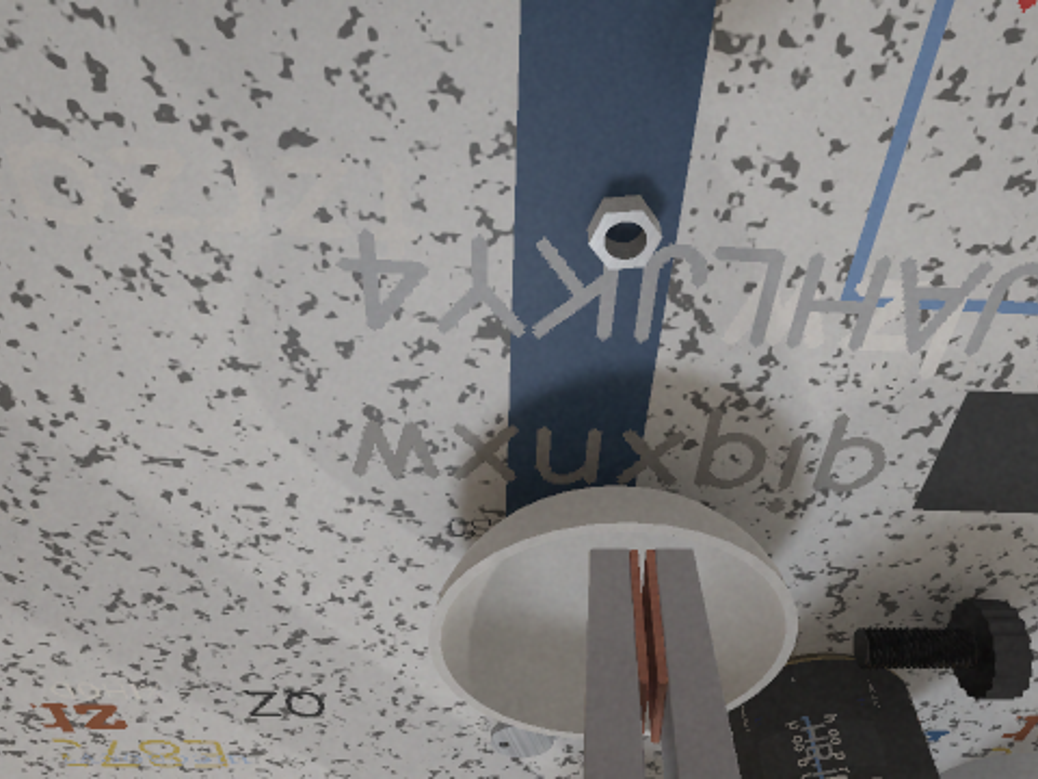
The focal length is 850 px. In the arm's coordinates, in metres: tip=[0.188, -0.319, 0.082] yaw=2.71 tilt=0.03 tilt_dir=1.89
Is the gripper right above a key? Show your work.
Key: pixel (520, 741)
Going straight down, the gripper lands at: (607, 274)
Gap right in the image ≈ -0.025 m
Gap up in the image ≈ -0.190 m
Image right, in the arm's axes = (cos(yaw), sin(yaw)) = (cos(2.71), sin(2.71)) = (-0.908, 0.418)
Image up, in the arm's axes = (-sin(yaw), cos(yaw)) = (-0.418, -0.908)
Move = gap right × image right + gap up × image up = -0.025 × (-0.908, 0.418) + (-0.190) × (-0.418, -0.908) = (0.102, 0.162) m
New position = tip + move = (0.188, -0.319) + (0.102, 0.162) = (0.290, -0.157) m
Length of the move = √(0.102² + 0.162²) = 0.191 m
Lined up (within 0.02 m)? 0.191 ≥ 0.02, so no
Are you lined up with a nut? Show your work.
Nut: pixel (632, 249)
Going straight down, the gripper lands at: (607, 274)
Gap right in the image ≈ 0.005 m
Gap up in the image ≈ 0.009 m
Image right, in the arm's axes = (cos(yaw), sin(yaw)) = (cos(2.71), sin(2.71)) = (-0.908, 0.418)
Image up, in the arm's axes = (-sin(yaw), cos(yaw)) = (-0.418, -0.908)
Move = gap right × image right + gap up × image up = 0.005 × (-0.908, 0.418) + 0.009 × (-0.418, -0.908) = (-0.008, -0.006) m
New position = tip + move = (0.188, -0.319) + (-0.008, -0.006) = (0.180, -0.325) m
Length of the move = √((-0.008)² + (-0.006)²) = 0.010 m
Lined up (within 0.02 m)? 0.010 < 0.02, so yes
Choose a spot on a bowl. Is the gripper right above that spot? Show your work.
Bowl: pixel (543, 602)
Going straight down, the gripper lands at: (607, 274)
Gap right in the image ≈ -0.015 m
Gap up in the image ≈ -0.108 m
Image right, in the arm's axes = (cos(yaw), sin(yaw)) = (cos(2.71), sin(2.71)) = (-0.908, 0.418)
Image up, in the arm's axes = (-sin(yaw), cos(yaw)) = (-0.418, -0.908)
Move = gap right × image right + gap up × image up = -0.015 × (-0.908, 0.418) + (-0.108) × (-0.418, -0.908) = (0.059, 0.092) m
New position = tip + move = (0.188, -0.319) + (0.059, 0.092) = (0.247, -0.227) m
Length of the move = √(0.059² + 0.092²) = 0.109 m
Lined up (within 0.02 m)? 0.109 ≥ 0.02, so no
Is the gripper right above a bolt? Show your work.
Bolt: pixel (967, 645)
Going straight down, the gripper lands at: (607, 274)
Gap right in the image ≈ 0.109 m
Gap up in the image ≈ -0.116 m
Image right, in the arm's axes = (cos(yaw), sin(yaw)) = (cos(2.71), sin(2.71)) = (-0.908, 0.418)
Image up, in the arm's axes = (-sin(yaw), cos(yaw)) = (-0.418, -0.908)
Move = gap right × image right + gap up × image up = 0.109 × (-0.908, 0.418) + (-0.116) × (-0.418, -0.908) = (-0.050, 0.151) m
New position = tip + move = (0.188, -0.319) + (-0.050, 0.151) = (0.138, -0.168) m
Length of the move = √((-0.050)² + 0.151²) = 0.159 m
Lined up (within 0.02 m)? 0.159 ≥ 0.02, so no
